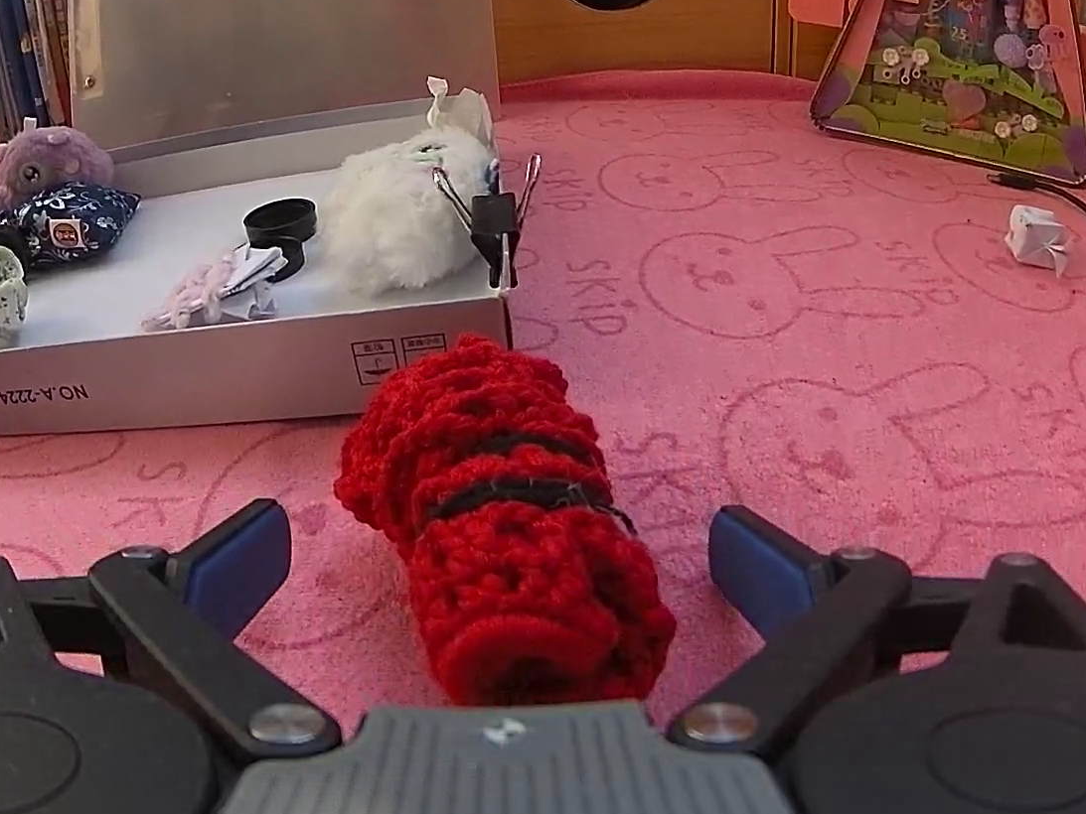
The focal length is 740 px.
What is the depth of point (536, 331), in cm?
24.8
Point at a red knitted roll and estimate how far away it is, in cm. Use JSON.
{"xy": [534, 586], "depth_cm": 10.5}
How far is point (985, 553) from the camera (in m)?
0.149
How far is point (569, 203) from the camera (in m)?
0.336
